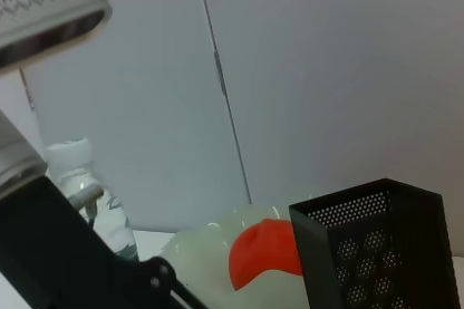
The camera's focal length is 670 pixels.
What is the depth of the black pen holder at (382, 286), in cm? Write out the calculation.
Real size ≈ 9.4 cm
Edges: (309, 303), (454, 272)
Size in the image = √((454 - 309)² + (303 - 272)²) = 148 px
Depth = focal length × real size / size in the image = 670 × 9.4 / 148 = 42.6 cm
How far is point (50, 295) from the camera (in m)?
0.32
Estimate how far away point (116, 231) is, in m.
0.51
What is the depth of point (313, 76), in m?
0.64
